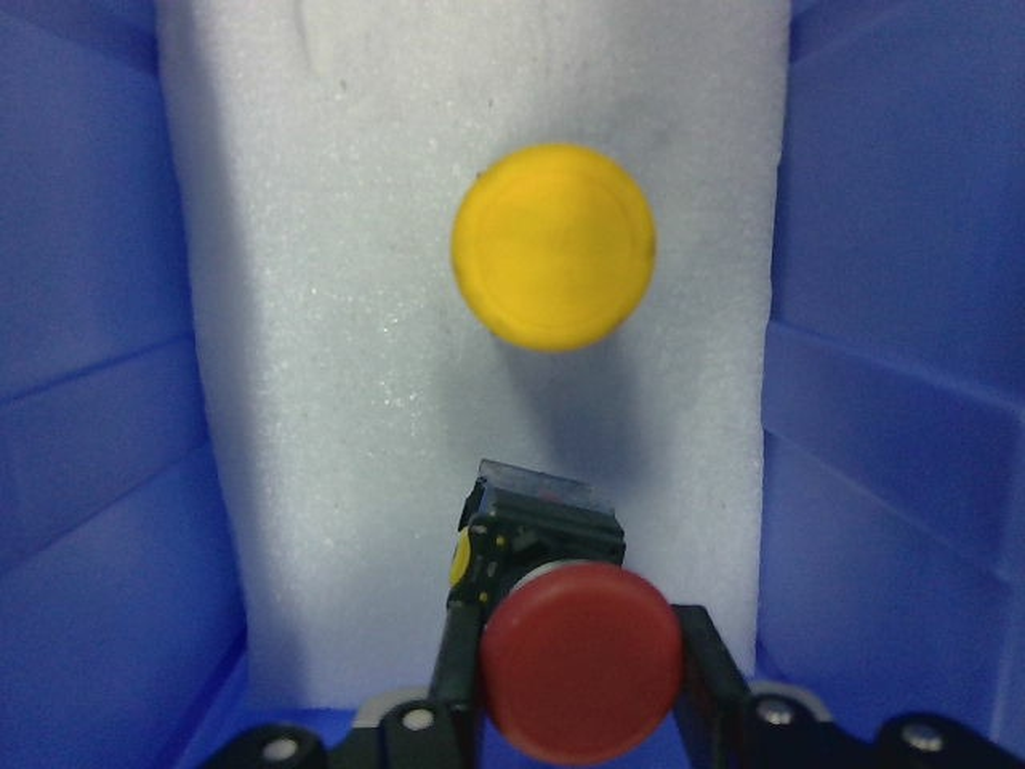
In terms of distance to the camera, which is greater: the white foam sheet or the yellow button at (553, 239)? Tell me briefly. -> The white foam sheet is further away.
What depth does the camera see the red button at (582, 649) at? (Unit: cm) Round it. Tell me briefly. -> Estimated at 13 cm.
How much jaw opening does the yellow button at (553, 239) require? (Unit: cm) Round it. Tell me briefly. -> About 4 cm.
